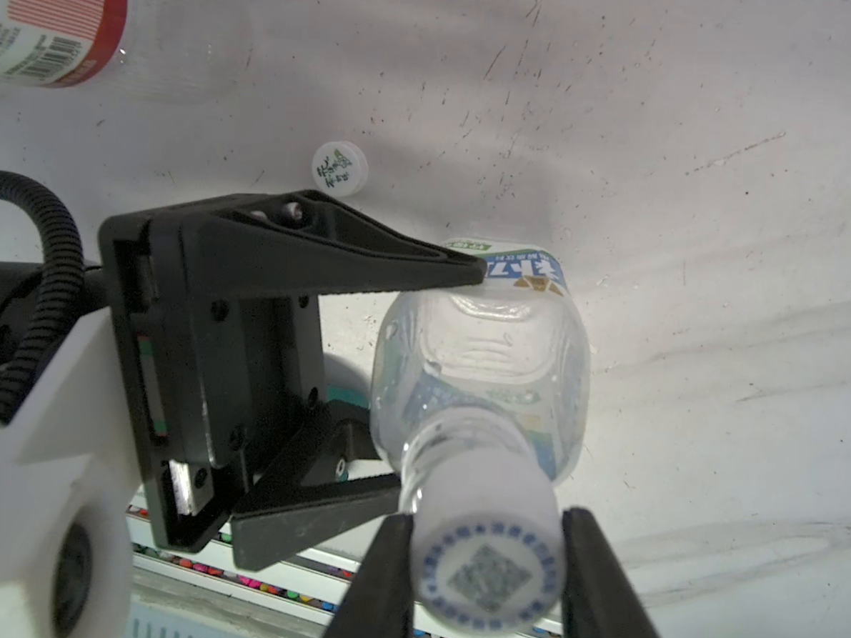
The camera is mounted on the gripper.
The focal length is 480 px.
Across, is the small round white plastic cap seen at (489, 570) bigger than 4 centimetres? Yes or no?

no

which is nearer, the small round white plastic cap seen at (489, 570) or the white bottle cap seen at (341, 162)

the small round white plastic cap

